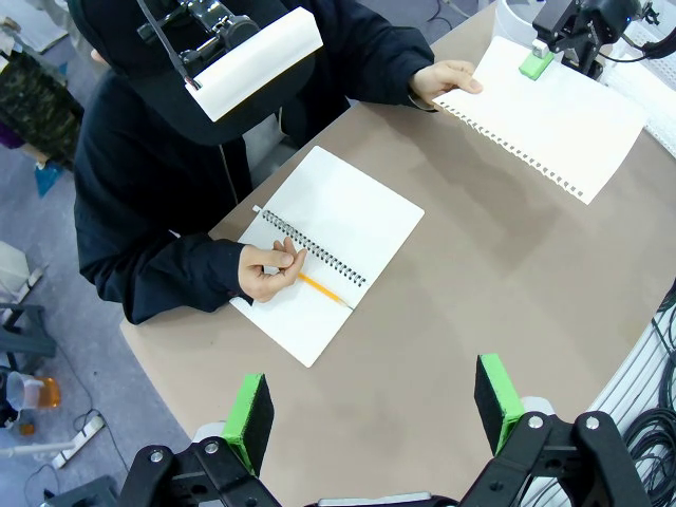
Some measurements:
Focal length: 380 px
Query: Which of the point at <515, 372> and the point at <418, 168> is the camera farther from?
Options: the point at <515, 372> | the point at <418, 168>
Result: the point at <418, 168>
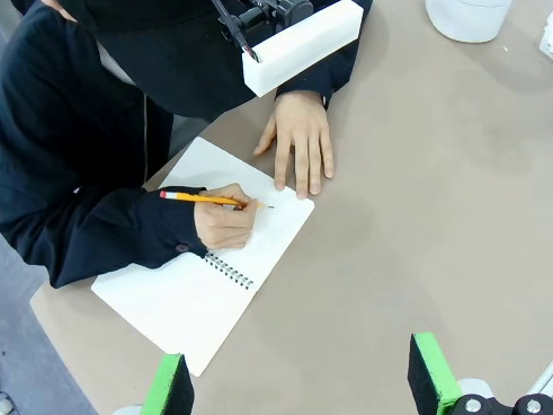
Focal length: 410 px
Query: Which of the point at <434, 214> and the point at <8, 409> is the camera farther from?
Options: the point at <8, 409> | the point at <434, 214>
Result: the point at <8, 409>
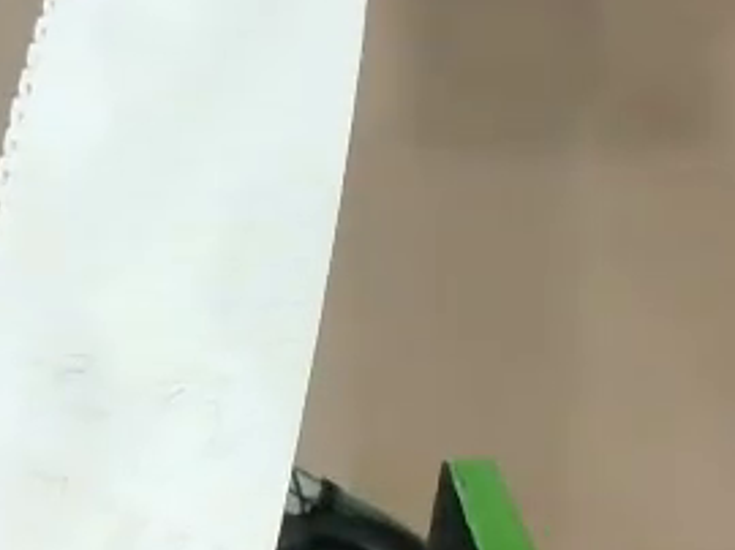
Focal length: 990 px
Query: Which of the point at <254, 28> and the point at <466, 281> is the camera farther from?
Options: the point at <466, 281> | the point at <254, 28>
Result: the point at <466, 281>
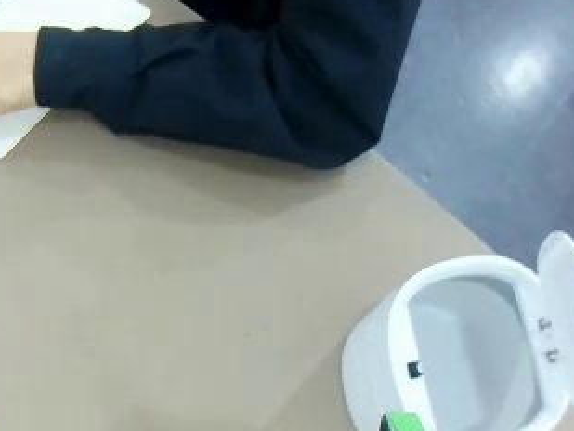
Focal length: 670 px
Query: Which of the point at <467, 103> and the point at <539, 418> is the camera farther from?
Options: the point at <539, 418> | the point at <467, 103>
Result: the point at <467, 103>
